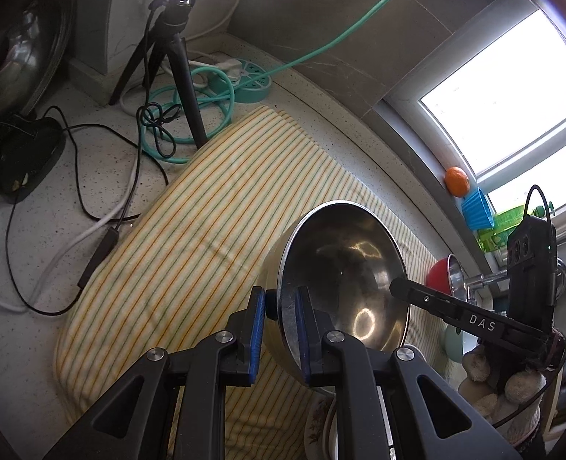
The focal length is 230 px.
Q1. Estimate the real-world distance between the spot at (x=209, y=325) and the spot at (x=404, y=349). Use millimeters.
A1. 162 millimeters.

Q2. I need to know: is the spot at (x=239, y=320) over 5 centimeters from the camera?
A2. Yep.

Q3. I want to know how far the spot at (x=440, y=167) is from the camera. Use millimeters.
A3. 463 millimeters.

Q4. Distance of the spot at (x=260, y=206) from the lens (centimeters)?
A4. 24.2 centimeters.

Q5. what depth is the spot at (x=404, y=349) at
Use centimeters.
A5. 6.6 centimeters.

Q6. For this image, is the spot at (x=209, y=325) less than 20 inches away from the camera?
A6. Yep.

